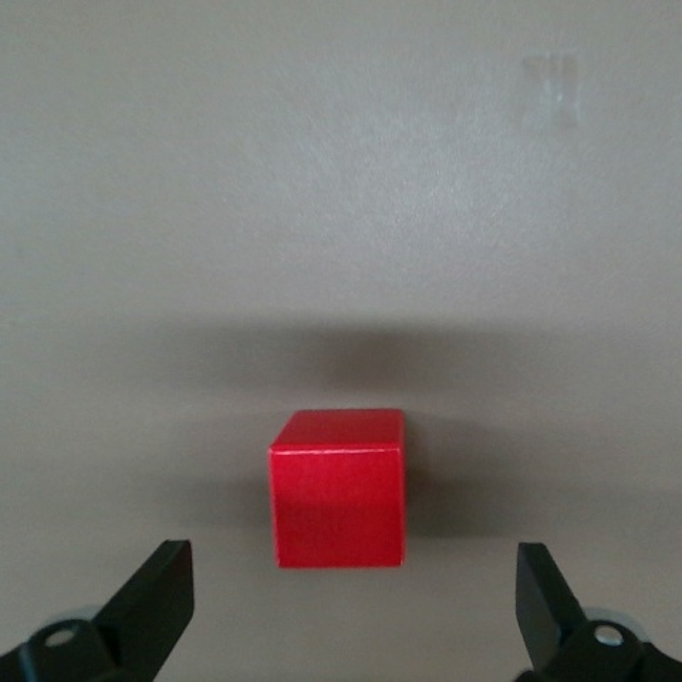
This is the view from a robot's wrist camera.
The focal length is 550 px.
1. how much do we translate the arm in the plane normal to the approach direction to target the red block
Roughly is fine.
0.01 metres left, 0.01 metres up
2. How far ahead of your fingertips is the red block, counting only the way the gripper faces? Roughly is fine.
about 0.04 metres
